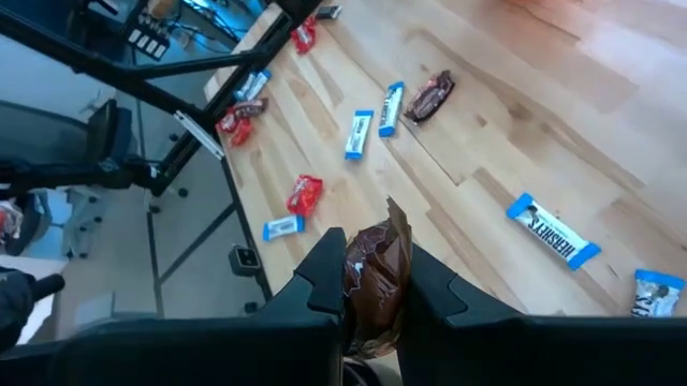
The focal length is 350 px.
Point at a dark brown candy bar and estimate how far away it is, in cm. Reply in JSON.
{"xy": [430, 97], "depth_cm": 51.5}
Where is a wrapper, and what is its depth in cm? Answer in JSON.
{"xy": [380, 248], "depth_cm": 8.8}
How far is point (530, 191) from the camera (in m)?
0.414
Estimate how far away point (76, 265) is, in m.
3.602
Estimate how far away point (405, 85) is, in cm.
57.4
